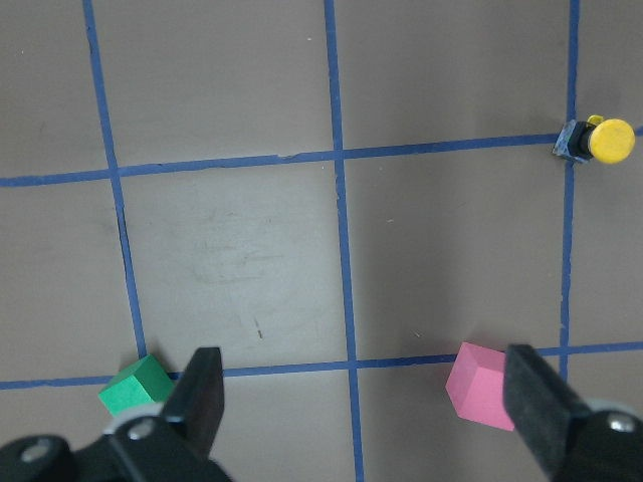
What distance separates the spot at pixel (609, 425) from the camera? Approximately 3.8 in.
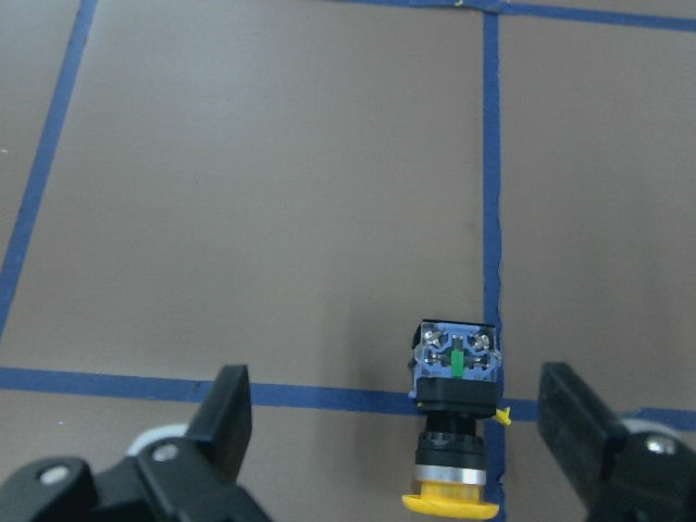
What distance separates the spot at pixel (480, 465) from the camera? Approximately 8.1 in.
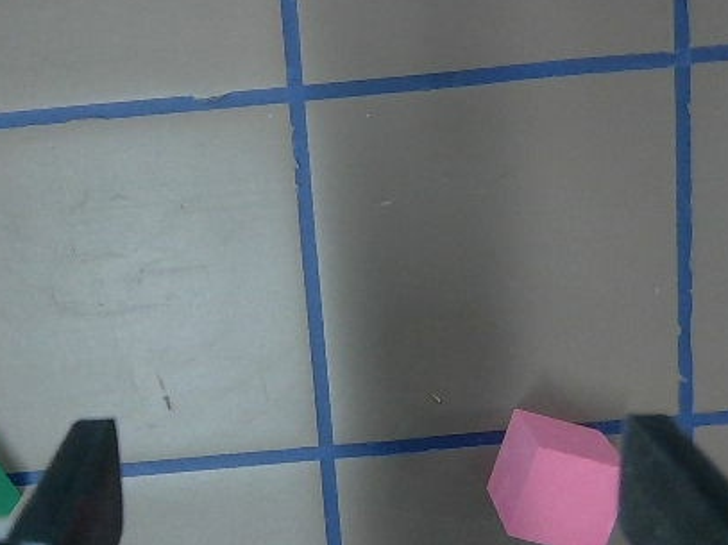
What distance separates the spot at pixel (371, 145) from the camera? Approximately 20.5 in.
